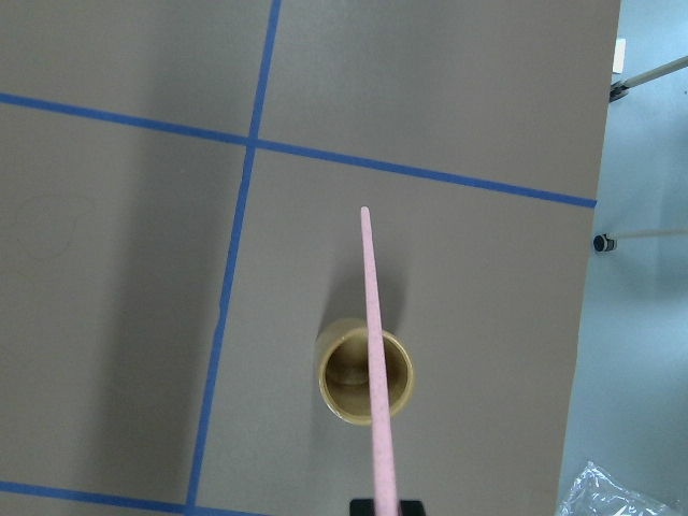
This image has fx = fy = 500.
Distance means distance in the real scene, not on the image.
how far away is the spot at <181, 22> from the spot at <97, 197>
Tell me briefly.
Approximately 212 millimeters.

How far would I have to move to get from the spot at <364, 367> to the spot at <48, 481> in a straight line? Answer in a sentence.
The distance is about 349 millimeters.

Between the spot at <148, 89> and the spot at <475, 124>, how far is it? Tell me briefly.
365 millimeters or so.

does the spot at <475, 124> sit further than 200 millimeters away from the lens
yes

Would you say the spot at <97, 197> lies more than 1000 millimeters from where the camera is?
no

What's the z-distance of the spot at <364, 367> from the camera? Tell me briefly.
Looks like 537 millimeters.

